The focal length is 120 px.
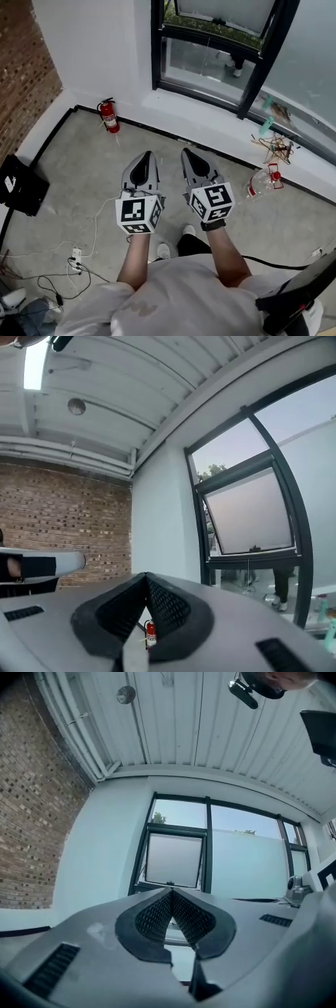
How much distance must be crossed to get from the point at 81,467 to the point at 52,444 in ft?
1.936

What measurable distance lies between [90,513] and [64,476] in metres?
0.754

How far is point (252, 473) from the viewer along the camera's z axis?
1012 mm

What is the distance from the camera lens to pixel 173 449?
1.476 m

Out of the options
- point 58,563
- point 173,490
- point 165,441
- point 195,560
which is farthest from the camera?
point 165,441

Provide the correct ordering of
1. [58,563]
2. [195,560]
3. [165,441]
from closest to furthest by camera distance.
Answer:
[58,563], [195,560], [165,441]

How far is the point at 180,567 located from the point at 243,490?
0.994 meters

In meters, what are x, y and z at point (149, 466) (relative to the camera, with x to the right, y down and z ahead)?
(-0.293, -0.621, 1.830)

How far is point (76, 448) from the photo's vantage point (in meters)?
1.241

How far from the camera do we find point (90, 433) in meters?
1.399

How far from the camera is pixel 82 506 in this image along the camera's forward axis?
1.460 m

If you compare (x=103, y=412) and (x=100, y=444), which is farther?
(x=100, y=444)

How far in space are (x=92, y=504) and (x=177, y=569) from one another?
1528mm

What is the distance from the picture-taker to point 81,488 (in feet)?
4.978

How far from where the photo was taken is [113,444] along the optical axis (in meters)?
1.720

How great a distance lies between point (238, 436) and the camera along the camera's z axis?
3.812 ft

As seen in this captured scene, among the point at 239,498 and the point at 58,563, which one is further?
the point at 239,498

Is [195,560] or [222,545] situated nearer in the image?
[195,560]

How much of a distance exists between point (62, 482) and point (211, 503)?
215.1 centimetres

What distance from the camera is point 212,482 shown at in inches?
48.70

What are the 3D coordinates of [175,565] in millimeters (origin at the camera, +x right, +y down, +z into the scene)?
(84, 585, 1036)

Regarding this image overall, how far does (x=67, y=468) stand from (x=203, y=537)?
221.7 cm

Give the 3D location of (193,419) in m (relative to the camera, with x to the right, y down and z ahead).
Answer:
(0.328, -1.014, 1.269)
